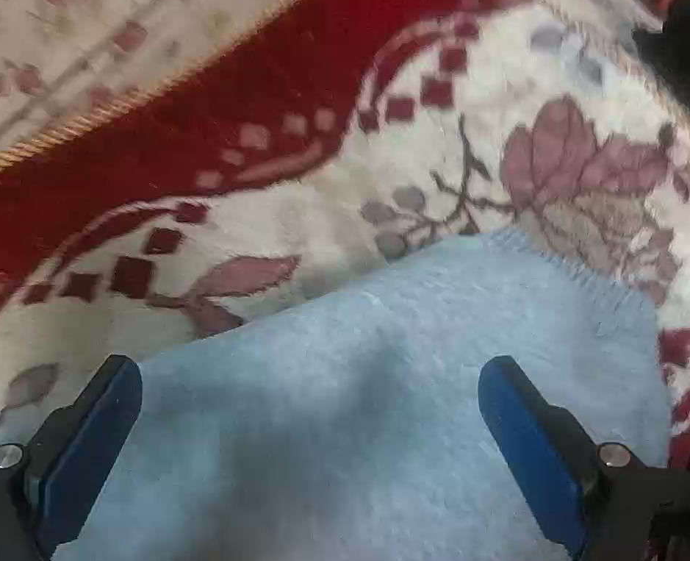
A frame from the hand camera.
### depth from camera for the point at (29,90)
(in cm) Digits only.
22.7

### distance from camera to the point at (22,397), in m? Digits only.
0.168

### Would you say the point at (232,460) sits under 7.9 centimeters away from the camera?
nope

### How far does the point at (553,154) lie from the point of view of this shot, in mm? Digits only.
298

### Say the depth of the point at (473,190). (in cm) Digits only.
32.0

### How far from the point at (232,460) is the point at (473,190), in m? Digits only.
0.257

